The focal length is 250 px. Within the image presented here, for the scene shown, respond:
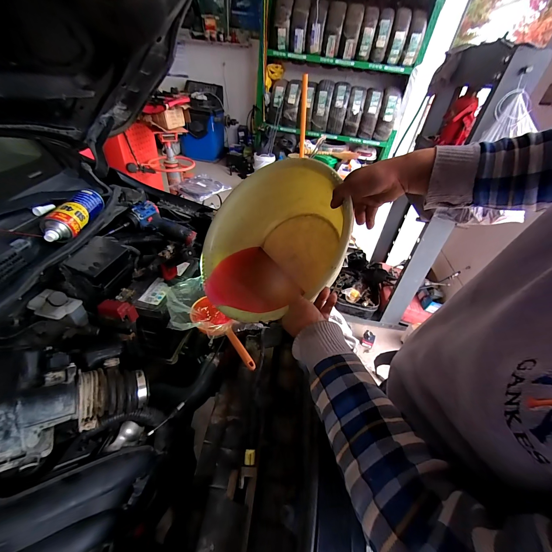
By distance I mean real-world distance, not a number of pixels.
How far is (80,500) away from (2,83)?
27.50 inches

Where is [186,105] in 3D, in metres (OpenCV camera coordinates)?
(-0.668, -1.276, 1.906)

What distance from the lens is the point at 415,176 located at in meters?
0.40

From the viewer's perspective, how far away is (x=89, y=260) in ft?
2.08

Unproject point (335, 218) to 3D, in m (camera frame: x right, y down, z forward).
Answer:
(0.139, -0.135, 0.600)

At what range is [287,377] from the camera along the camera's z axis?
0.65 metres

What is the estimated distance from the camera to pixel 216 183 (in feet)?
6.88

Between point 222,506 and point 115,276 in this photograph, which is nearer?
point 222,506

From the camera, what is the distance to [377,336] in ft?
5.47

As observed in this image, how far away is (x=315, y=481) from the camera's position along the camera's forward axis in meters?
0.40

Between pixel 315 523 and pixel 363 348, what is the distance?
1.29 m

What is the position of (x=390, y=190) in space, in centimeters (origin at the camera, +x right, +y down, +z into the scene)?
(18.8, -14.1, 41.9)

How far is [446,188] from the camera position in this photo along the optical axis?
0.39m

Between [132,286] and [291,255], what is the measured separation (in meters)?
0.42

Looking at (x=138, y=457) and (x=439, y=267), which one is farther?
(x=439, y=267)

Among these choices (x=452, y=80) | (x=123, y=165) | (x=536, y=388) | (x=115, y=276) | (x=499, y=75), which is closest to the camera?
(x=536, y=388)

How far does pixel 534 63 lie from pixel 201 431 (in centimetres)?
187.3

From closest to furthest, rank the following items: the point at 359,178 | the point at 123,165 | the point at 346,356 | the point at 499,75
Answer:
the point at 346,356 → the point at 359,178 → the point at 499,75 → the point at 123,165

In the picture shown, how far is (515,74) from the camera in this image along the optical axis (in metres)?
0.91

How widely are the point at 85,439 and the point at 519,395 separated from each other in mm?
590

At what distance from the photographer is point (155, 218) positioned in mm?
793

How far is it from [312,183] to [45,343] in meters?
0.82

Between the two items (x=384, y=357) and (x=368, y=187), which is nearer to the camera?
(x=368, y=187)
